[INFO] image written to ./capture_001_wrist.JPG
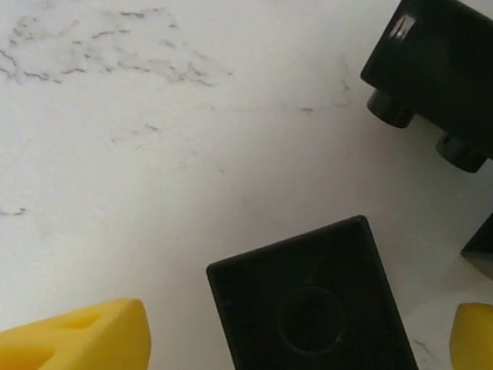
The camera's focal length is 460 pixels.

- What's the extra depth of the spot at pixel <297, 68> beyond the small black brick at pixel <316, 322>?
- 0.029 meters
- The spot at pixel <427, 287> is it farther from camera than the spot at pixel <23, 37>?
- no
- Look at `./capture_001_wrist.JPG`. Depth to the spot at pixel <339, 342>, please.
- 0.082 meters
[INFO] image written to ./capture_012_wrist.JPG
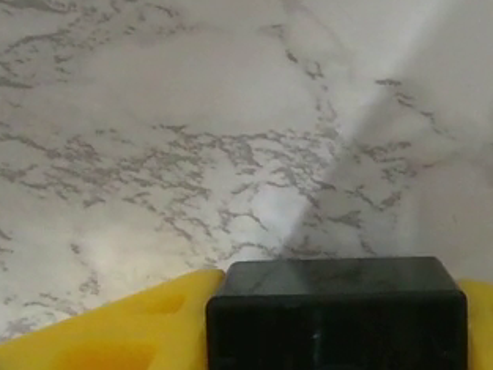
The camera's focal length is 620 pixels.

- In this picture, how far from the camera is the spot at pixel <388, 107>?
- 0.097 meters
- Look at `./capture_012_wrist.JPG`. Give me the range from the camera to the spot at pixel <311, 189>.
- 0.099 meters
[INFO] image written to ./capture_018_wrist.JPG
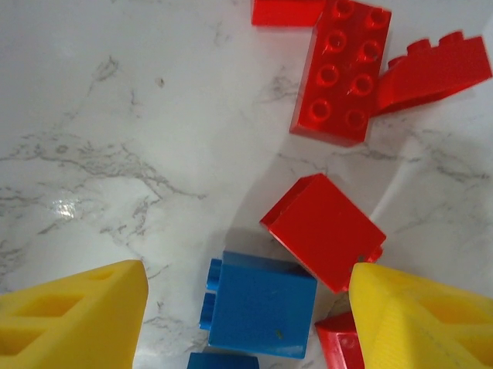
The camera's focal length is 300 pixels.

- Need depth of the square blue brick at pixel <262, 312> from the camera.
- 0.117 meters
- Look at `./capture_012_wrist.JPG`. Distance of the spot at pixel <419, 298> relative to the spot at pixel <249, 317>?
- 0.021 meters
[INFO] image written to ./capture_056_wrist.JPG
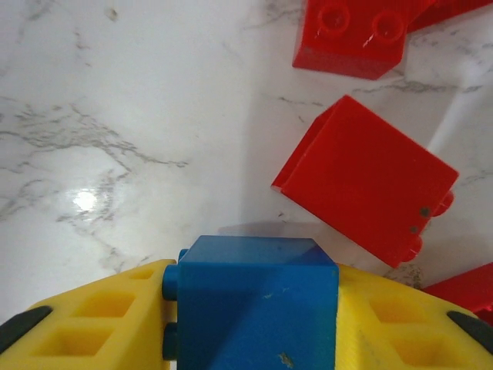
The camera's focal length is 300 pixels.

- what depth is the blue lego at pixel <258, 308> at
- 0.079 meters
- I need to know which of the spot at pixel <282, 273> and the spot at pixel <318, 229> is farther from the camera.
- the spot at pixel <318, 229>
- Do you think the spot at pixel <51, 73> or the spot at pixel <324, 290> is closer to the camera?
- the spot at pixel <324, 290>
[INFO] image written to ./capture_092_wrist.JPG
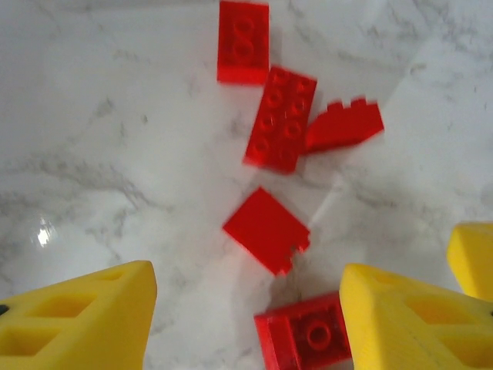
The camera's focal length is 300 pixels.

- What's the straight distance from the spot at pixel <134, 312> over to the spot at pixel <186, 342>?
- 0.114 meters
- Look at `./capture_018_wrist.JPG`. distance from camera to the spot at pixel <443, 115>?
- 0.159 meters
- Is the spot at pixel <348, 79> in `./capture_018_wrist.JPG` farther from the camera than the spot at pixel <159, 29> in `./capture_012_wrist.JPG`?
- yes
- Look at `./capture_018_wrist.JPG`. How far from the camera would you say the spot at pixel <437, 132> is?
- 0.158 meters
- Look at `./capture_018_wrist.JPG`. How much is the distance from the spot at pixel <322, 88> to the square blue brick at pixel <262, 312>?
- 0.097 meters
